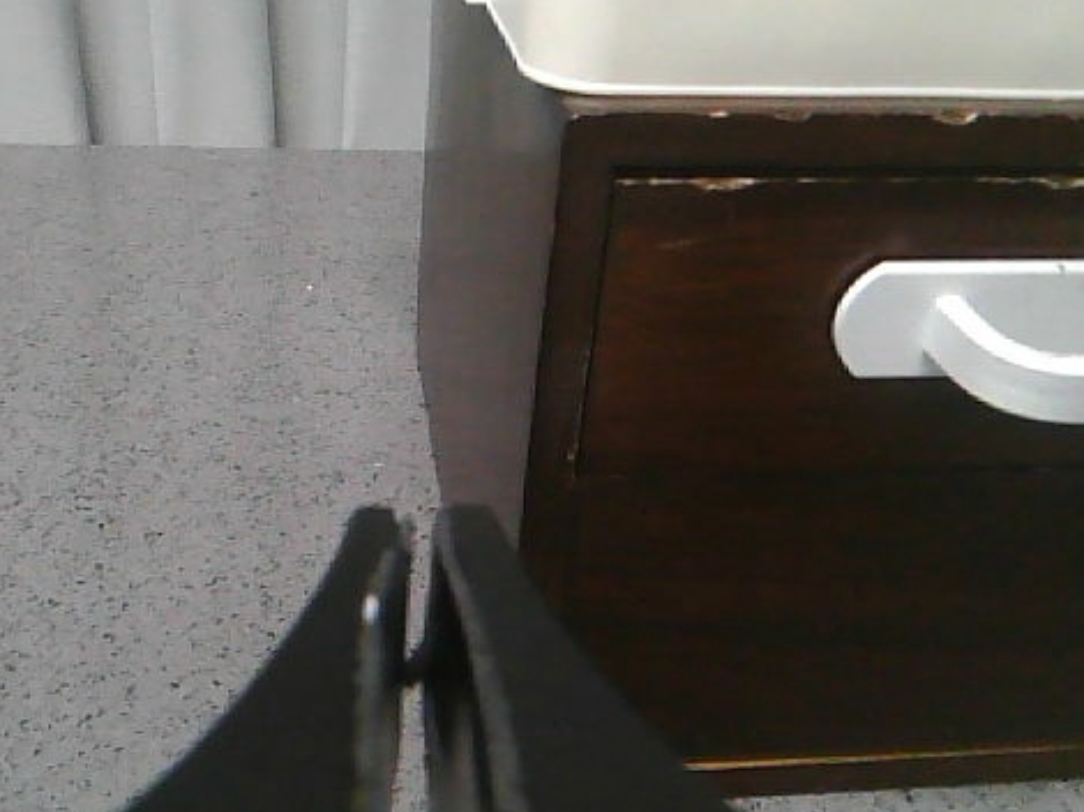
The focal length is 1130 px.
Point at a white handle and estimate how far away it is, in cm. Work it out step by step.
Pixel: (1002, 347)
Edge pixels: (996, 261), (996, 409)
Size in pixels = 409 - 261 = 148 px
Physical size ~ 3.4 cm
Depth = focal length * physical size / size in pixels = 1130 * 3.4 / 148 = 26.0 cm
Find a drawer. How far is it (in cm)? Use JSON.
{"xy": [771, 497], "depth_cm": 28.4}
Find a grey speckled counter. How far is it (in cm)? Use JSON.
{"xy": [35, 453], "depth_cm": 46.2}
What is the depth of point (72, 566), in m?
0.406
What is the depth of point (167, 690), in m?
0.359
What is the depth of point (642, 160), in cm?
23.9
